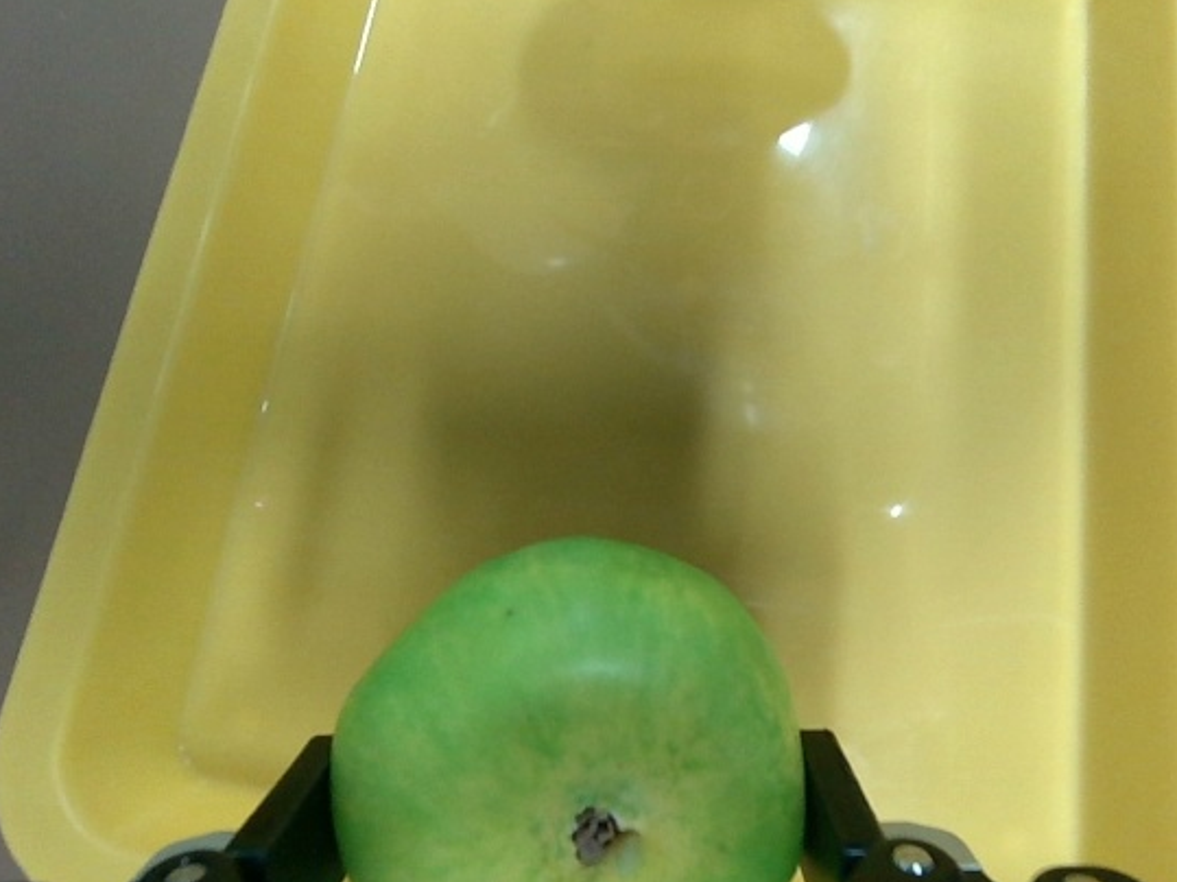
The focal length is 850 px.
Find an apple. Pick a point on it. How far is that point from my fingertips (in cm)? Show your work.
Where the fingertips would meet: at (574, 758), depth ≈ 16.4 cm
Apple: at (573, 778), depth ≈ 11.2 cm
Ahead = object depth - fingertip depth = 11.2 - 16.4 = -5.2 cm
Right of the fingertips ≈ 0.3 cm
Down from the fingertips ≈ -1.6 cm
Distance = sqrt(ahead^2 + right^2 + down^2) = sqrt((-5.2)^2 + 0.3^2 + (-1.6)^2) = 5.4 cm
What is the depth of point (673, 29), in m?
0.252
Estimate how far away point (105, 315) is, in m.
0.225
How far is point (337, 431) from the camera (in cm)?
21.7
